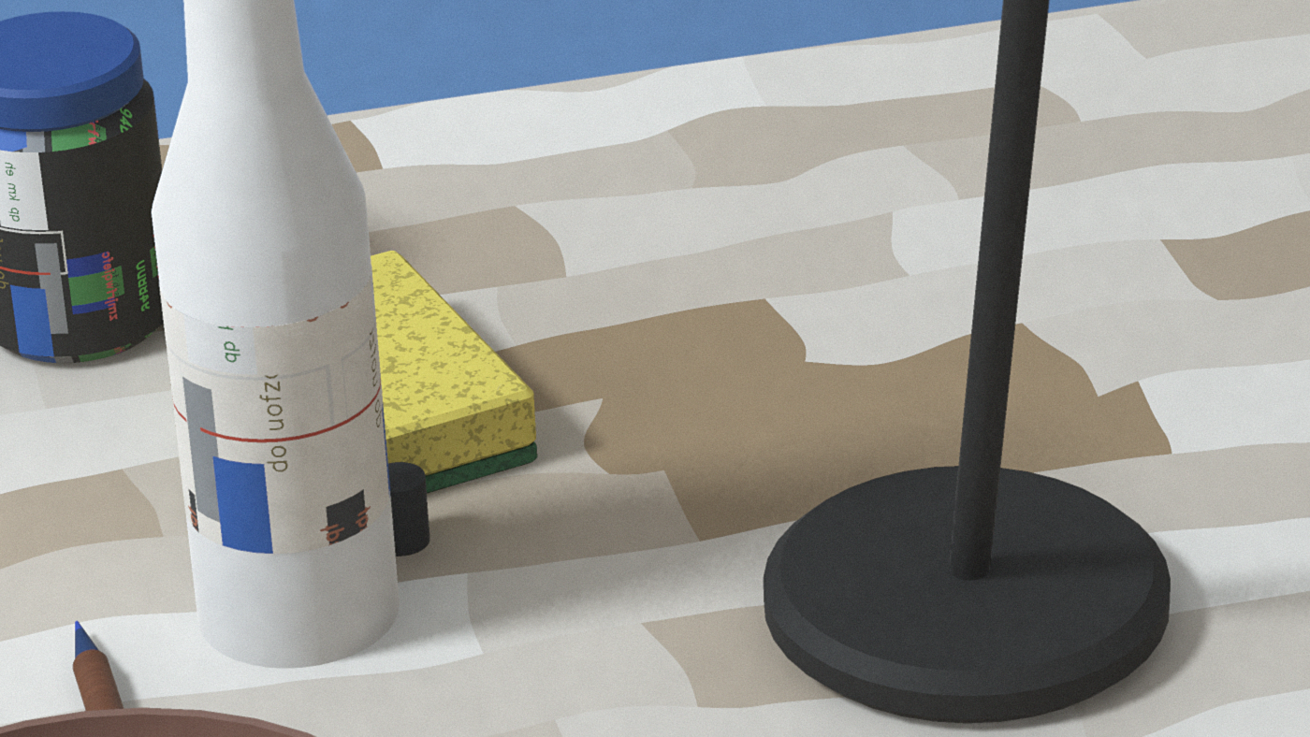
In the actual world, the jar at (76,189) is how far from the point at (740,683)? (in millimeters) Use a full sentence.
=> The actual distance between the jar at (76,189) and the point at (740,683) is close to 291 millimeters.
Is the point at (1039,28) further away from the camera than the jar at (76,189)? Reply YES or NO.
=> NO
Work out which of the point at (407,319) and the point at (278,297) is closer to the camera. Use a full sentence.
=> Between the point at (278,297) and the point at (407,319), the nearer to the camera turns out to be the point at (278,297).
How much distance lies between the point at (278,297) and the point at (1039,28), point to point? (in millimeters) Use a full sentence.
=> The segment joining the point at (278,297) and the point at (1039,28) has a length of 227 millimeters.
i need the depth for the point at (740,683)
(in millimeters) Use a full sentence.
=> The point at (740,683) has a depth from the camera of 1163 millimeters.
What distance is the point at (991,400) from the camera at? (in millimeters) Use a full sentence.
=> From where the picture was taken, the point at (991,400) is about 1126 millimeters away.
